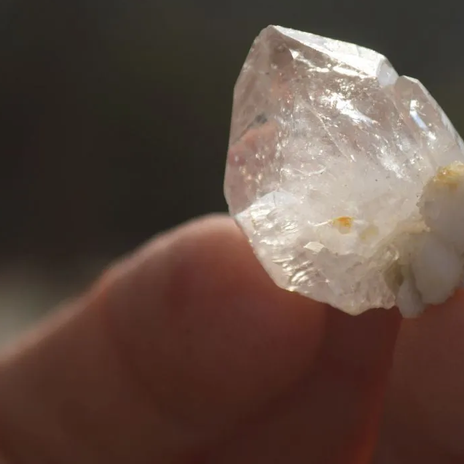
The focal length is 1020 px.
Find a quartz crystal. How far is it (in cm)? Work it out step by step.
Location: (355, 179)
Edges: (246, 62), (453, 291)
Apparent size = √((453 − 246)² + (291 − 62)²) = 309 px
True size ≈ 2.6 cm
Depth = focal length × true size / apparent size = 1020 × 2.6 / 309 = 8.6 cm
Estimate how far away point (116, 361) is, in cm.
10.2
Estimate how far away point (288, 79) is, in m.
0.090
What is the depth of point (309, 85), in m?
0.090
